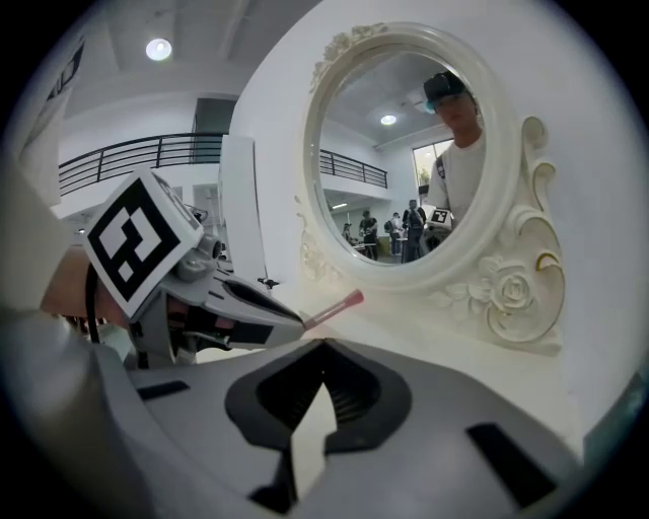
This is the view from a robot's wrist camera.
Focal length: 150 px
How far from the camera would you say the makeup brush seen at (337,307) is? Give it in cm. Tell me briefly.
It's about 17.3 cm away.
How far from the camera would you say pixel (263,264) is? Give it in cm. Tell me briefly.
It's about 118.6 cm away.
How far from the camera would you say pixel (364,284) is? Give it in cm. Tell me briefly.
It's about 34.8 cm away.
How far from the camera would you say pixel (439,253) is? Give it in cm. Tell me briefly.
It's about 20.7 cm away.
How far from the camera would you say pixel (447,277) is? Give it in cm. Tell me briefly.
It's about 20.3 cm away.
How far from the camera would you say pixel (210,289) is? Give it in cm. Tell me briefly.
It's about 10.0 cm away.
